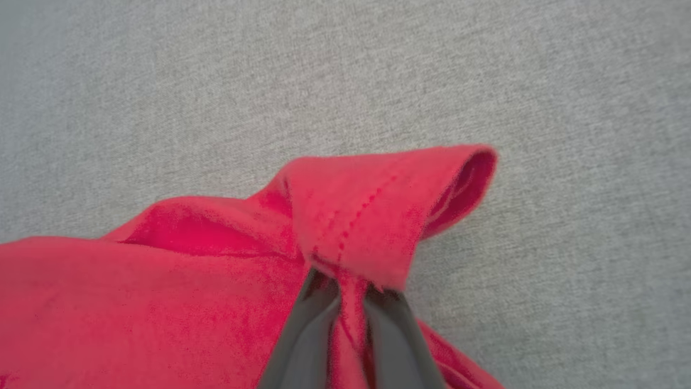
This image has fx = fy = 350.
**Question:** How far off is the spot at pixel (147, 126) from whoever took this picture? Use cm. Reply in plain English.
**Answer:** That's 18.3 cm.

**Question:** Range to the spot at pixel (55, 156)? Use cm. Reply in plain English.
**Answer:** Around 19.8 cm.

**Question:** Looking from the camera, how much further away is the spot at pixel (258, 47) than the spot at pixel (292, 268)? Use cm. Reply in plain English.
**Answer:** About 4.1 cm further away.

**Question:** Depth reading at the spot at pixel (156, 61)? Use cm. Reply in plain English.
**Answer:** The spot at pixel (156, 61) sits about 19.3 cm away.

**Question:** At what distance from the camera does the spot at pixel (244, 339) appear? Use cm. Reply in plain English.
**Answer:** That's 13.6 cm.

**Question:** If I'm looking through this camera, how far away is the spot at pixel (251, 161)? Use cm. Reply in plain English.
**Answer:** I'd say 16.1 cm.

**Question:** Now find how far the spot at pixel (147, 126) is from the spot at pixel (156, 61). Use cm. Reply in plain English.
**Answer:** Straight line: 3.9 cm.

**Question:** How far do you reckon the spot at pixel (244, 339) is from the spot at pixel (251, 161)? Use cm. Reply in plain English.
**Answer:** I get 7.8 cm.

